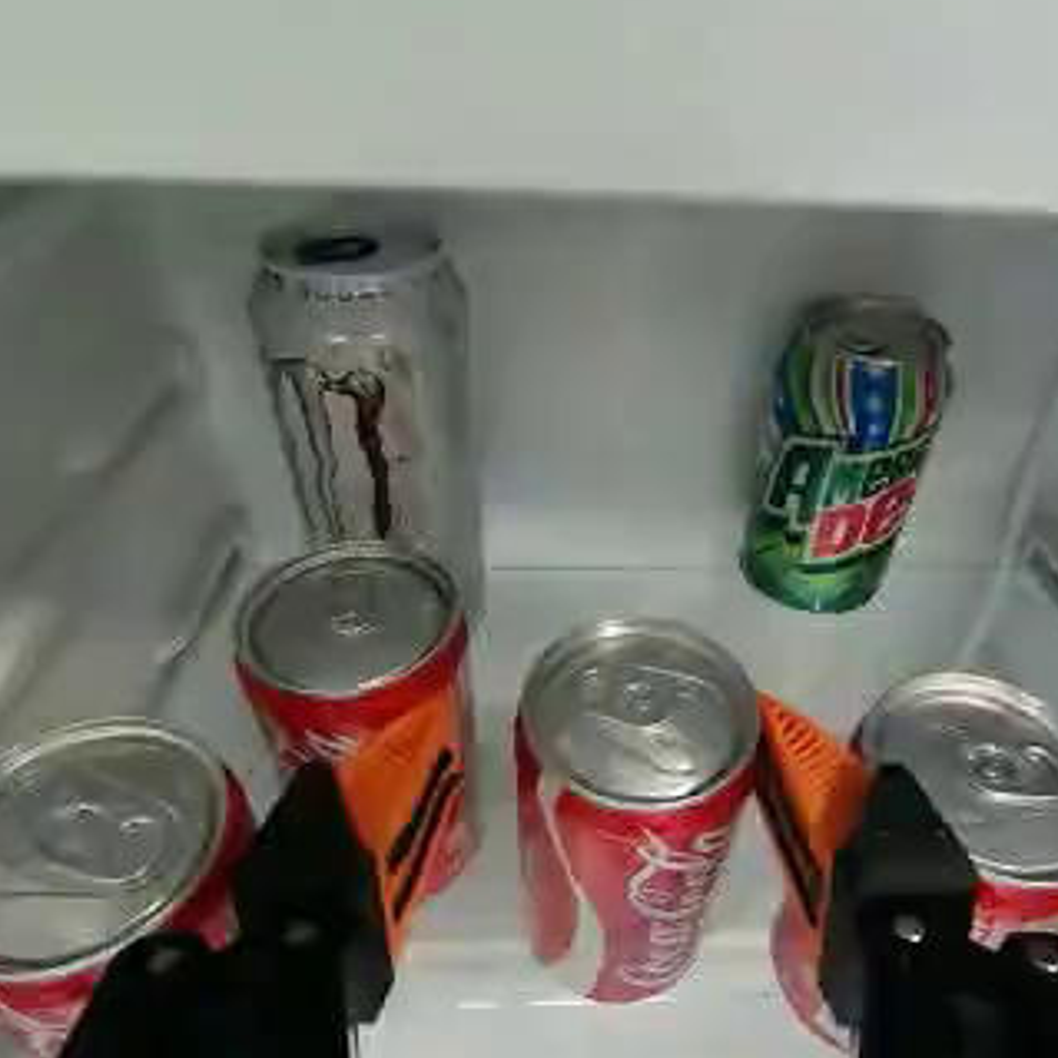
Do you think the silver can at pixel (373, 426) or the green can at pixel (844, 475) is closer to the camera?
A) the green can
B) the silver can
B)
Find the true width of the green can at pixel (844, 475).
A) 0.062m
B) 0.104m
A)
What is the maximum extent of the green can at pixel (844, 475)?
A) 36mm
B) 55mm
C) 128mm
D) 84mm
C)
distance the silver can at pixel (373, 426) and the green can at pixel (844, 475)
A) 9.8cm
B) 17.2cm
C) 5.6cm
B)
